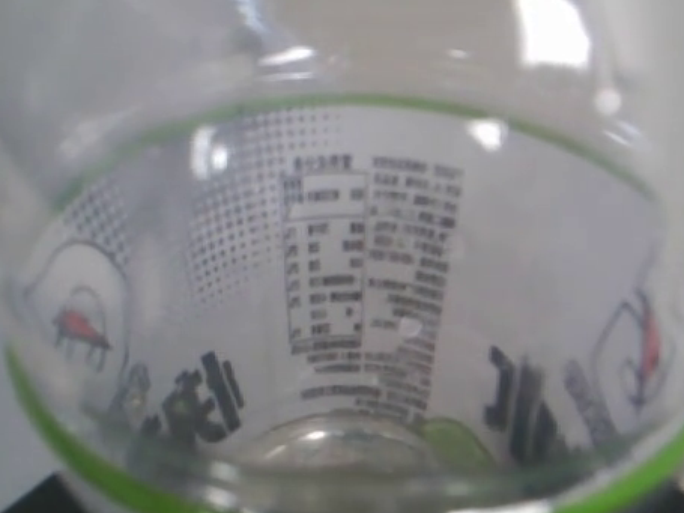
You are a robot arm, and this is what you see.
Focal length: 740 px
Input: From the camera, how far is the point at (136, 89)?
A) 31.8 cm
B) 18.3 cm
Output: A
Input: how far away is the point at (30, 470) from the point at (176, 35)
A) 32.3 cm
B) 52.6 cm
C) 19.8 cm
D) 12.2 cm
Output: C
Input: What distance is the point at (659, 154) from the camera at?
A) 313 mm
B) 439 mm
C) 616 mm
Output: A
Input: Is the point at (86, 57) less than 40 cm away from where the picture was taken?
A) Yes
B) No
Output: A
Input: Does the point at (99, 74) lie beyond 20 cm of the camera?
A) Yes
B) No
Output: A
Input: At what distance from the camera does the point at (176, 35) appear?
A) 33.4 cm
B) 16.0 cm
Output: A
